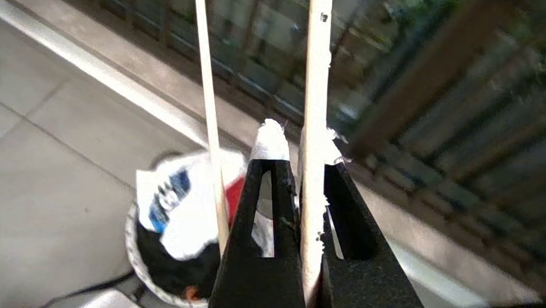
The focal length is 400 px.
sensor-to-laundry basket located at (x=138, y=260) distance:
3.2 feet.
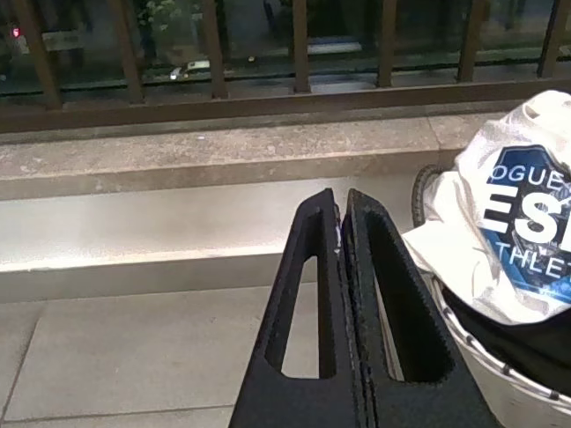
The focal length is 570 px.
sensor-to-pixel (x=300, y=149) distance:
2.9 feet.
